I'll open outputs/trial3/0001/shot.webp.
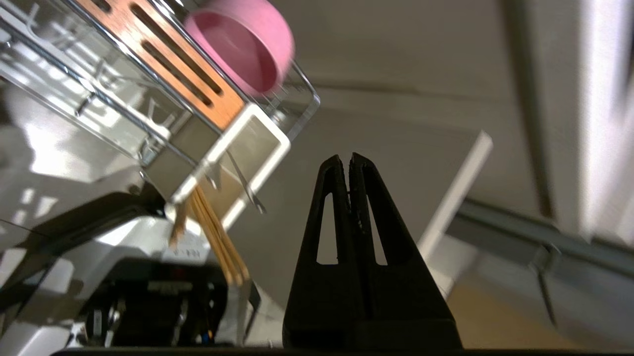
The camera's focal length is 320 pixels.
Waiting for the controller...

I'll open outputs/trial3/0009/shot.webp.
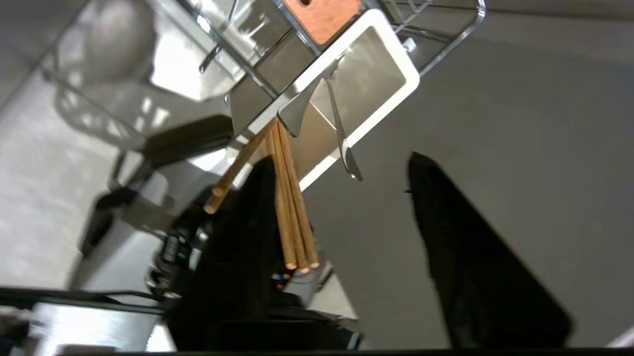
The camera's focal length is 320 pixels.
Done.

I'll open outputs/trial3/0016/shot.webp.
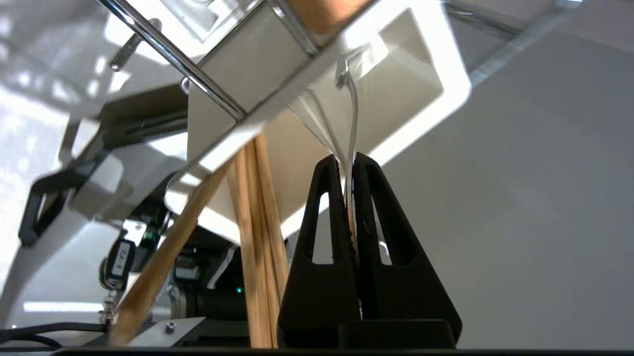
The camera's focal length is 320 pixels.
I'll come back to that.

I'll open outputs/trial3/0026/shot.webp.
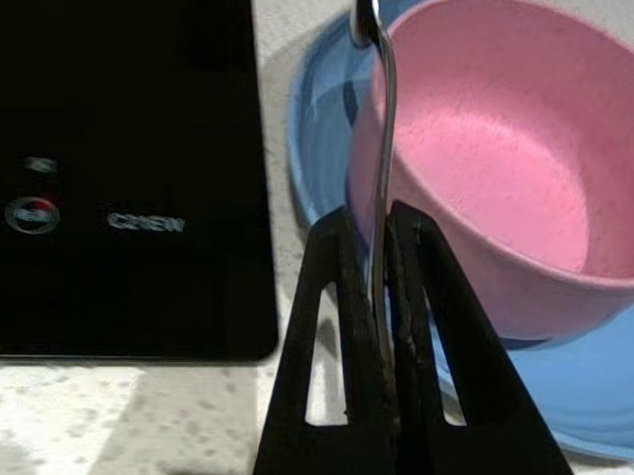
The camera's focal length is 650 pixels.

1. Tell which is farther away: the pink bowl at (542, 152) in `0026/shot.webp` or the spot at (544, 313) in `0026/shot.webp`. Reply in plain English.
Between the pink bowl at (542, 152) in `0026/shot.webp` and the spot at (544, 313) in `0026/shot.webp`, the more distant from the lens is the pink bowl at (542, 152) in `0026/shot.webp`.
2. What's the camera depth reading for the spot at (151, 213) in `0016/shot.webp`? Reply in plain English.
The estimated depth of the spot at (151, 213) in `0016/shot.webp` from the camera is 53.7 cm.
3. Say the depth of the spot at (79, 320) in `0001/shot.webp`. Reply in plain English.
The distance between the lens and the spot at (79, 320) in `0001/shot.webp` is 60.4 cm.
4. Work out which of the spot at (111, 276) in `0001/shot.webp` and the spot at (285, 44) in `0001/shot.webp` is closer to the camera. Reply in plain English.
In the comparison between the spot at (111, 276) in `0001/shot.webp` and the spot at (285, 44) in `0001/shot.webp`, the closer to the camera is the spot at (285, 44) in `0001/shot.webp`.
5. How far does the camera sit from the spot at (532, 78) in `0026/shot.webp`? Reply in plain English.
The estimated depth of the spot at (532, 78) in `0026/shot.webp` from the camera is 24.9 cm.
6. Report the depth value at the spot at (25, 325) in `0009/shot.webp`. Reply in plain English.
The range from the camera to the spot at (25, 325) in `0009/shot.webp` is 28.9 cm.
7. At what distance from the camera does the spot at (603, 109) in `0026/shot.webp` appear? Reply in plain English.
The distance between the lens and the spot at (603, 109) in `0026/shot.webp` is 24.5 cm.
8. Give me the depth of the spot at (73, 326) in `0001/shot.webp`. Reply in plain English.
The camera sees the spot at (73, 326) in `0001/shot.webp` at a depth of 60.2 cm.
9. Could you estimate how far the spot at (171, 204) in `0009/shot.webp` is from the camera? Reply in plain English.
From where the picture was taken, the spot at (171, 204) in `0009/shot.webp` is about 60.5 cm away.
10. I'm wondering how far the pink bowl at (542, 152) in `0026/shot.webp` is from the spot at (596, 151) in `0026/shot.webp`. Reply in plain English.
Taking depth into account, the spot at (596, 151) in `0026/shot.webp` and the pink bowl at (542, 152) in `0026/shot.webp` are 2.0 cm apart.
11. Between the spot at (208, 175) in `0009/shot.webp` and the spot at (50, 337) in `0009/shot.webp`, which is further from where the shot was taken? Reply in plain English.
Looking at the spot at (50, 337) in `0009/shot.webp` and the spot at (208, 175) in `0009/shot.webp`, the one further back is the spot at (208, 175) in `0009/shot.webp`.
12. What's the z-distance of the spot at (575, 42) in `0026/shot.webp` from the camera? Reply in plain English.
Along the camera's viewing axis, the spot at (575, 42) in `0026/shot.webp` is 23.7 cm out.
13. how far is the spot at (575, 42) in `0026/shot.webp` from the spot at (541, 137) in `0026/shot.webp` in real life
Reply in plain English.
The spot at (575, 42) in `0026/shot.webp` lies at a distance from the spot at (541, 137) in `0026/shot.webp` of about 3.9 cm.
